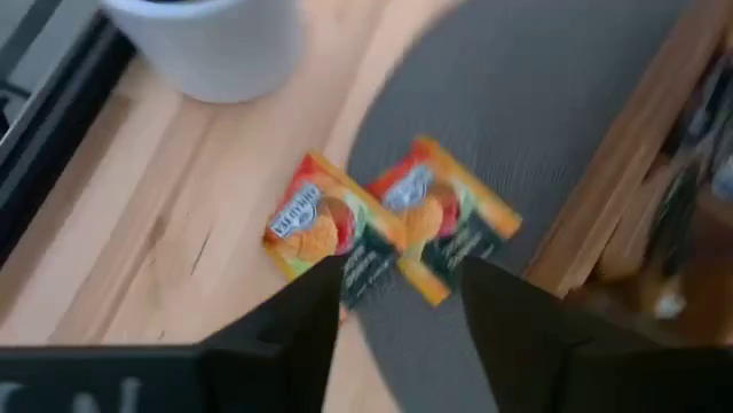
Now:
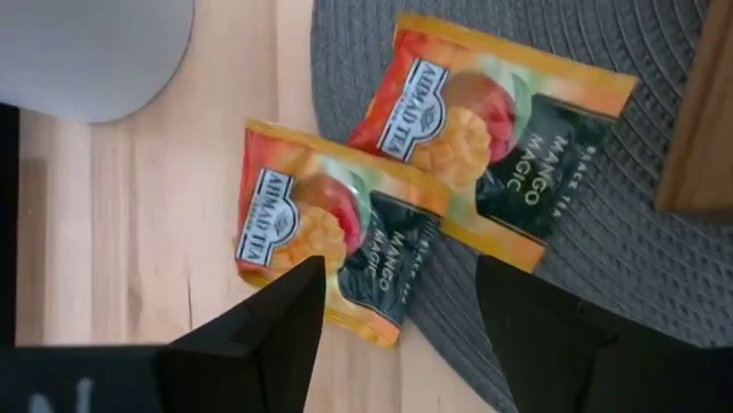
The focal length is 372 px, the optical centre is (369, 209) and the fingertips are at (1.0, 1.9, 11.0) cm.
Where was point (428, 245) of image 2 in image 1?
[386, 267]
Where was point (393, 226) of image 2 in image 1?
[371, 247]
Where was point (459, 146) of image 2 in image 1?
[424, 218]
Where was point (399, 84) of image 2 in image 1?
[405, 170]
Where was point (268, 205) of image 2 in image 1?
[301, 203]
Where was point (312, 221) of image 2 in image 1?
[322, 225]
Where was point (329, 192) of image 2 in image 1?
[340, 211]
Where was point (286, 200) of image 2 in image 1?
[313, 205]
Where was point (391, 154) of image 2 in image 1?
[386, 206]
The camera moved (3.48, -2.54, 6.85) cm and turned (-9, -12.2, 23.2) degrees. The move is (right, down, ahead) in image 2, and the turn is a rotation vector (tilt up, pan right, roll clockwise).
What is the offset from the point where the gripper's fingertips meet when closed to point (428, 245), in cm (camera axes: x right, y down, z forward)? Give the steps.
In image 1: (386, 267)
Lens distortion: small
Without the rotation = (386, 267) rotated by (9, 12.2, -23.2) degrees = (475, 183)
Parallax in y = 183 - 245 = -62 px
Pixels from centre = 183 - 209 = -26 px
Depth = (focal length · move down - pixels from centre · move ahead) / parallax = (372 · (-2.54) - (-26) · 6.85) / (-62) = (-944.88 - (-178.1)) / (-62) = -766.78 / (-62) = 12.4 cm
Right of the camera = (x - centre x) · depth / focal length = (428 - 369) · 12.4 / 372 = 2.0 cm
Down from the camera = (y - centre y) · depth / focal length = (245 - 209) · 12.4 / 372 = 1.2 cm
Offset = (right, down, depth) - fingertips = (2.0, 1.2, 12.4) - (1.0, 1.9, 11.0) = (1.0, -0.7, 1.4) cm
Would closing now pinch that exact spot? no
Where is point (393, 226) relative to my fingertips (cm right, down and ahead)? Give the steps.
In image 1: (371, 247)
Lens distortion: small
Without the rotation = (371, 247) rotated by (9, 12.2, -23.2) degrees = (453, 170)
Parallax in x = 453 - 393 = 60 px
Pixels from centre = 453 - 369 = 84 px
Depth = (focal length · move right - pixels from centre · move ahead) / parallax = (372 · 3.48 - 84 · 6.85) / 60 = (1294.56 - 575.4) / 60 = 719.16 / 60 = 12.0 cm
Right of the camera = (x - centre x) · depth / focal length = (393 - 369) · 12.0 / 372 = 0.8 cm
Down from the camera = (y - centre y) · depth / focal length = (226 - 209) · 12.0 / 372 = 0.5 cm
Offset = (right, down, depth) - fingertips = (0.8, 0.5, 12.0) - (1.0, 1.9, 11.0) = (-0.2, -1.4, 1.0) cm
Would closing now pinch that exact spot? maybe
